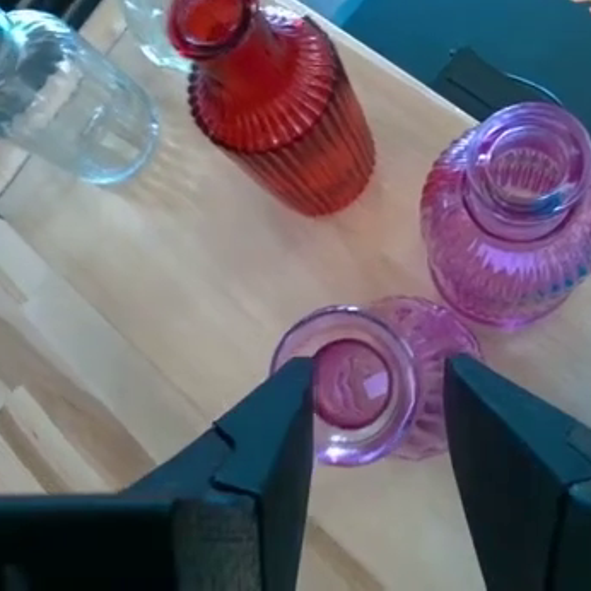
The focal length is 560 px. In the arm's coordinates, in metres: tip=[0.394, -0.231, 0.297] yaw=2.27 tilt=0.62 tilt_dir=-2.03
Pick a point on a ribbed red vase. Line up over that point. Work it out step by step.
Ribbed red vase: pixel (275, 110)
Going straight down, the gripper lands at: (384, 377)
Offset right in the picture ≈ -0.045 m
Offset up in the picture ≈ 0.093 m
Picture right, in the arm's axes = (cos(yaw), sin(yaw)) = (cos(2.27), sin(2.27)) = (-0.644, 0.765)
Picture up, in the arm's axes = (-sin(yaw), cos(yaw)) = (-0.765, -0.644)
Move = offset right * picture right + offset up * picture up = -0.045 * (-0.644, 0.765) + 0.093 * (-0.765, -0.644) = (-0.042, -0.094) m
Target = tip + move = (0.394, -0.231) + (-0.042, -0.094) = (0.352, -0.325) m
Distance to move = sqrt((-0.042)^2 + (-0.094)^2) = 0.103 m
Already lined up (within 0.02 m)? 0.103 >= 0.02, so no
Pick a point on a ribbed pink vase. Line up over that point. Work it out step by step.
Ribbed pink vase: pixel (518, 192)
Going straight down, the gripper lands at: (384, 377)
Offset right in the picture ≈ 0.032 m
Offset up in the picture ≈ 0.052 m
Picture right, in the arm's axes = (cos(yaw), sin(yaw)) = (cos(2.27), sin(2.27)) = (-0.644, 0.765)
Picture up, in the arm's axes = (-sin(yaw), cos(yaw)) = (-0.765, -0.644)
Move = offset right * picture right + offset up * picture up = 0.032 * (-0.644, 0.765) + 0.052 * (-0.765, -0.644) = (-0.060, -0.009) m
Target = tip + move = (0.394, -0.231) + (-0.060, -0.009) = (0.334, -0.240) m
Distance to move = sqrt((-0.060)^2 + (-0.009)^2) = 0.061 m
Already lined up (within 0.02 m)? 0.061 >= 0.02, so no
